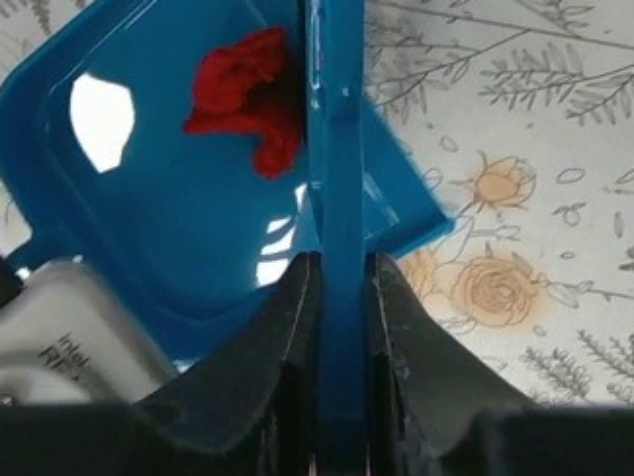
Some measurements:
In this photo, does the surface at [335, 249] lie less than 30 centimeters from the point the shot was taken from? yes
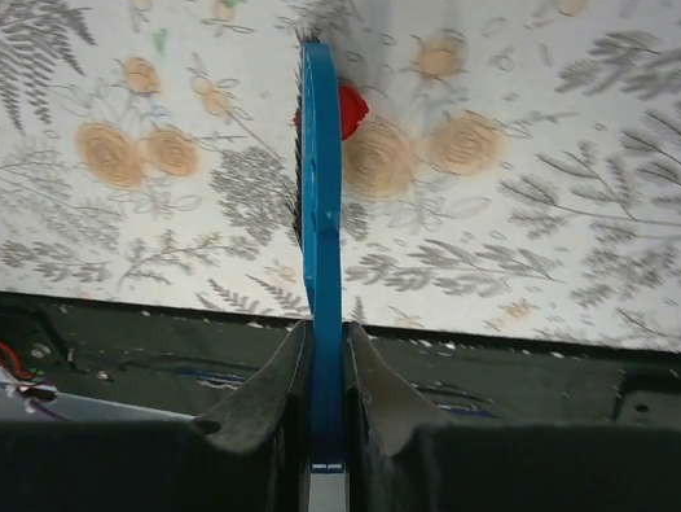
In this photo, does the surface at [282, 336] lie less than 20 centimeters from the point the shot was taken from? no
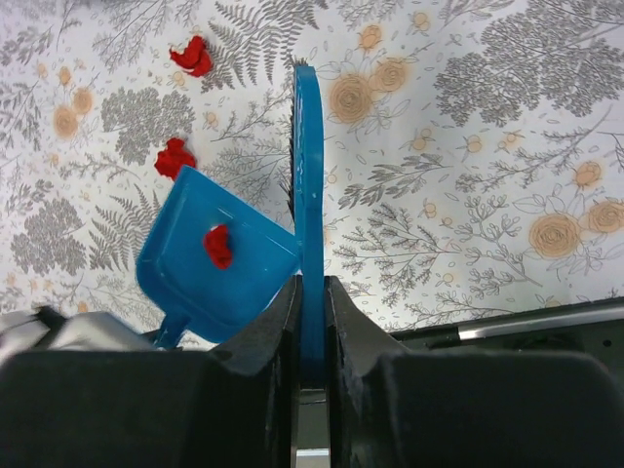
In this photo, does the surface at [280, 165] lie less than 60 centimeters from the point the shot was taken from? yes
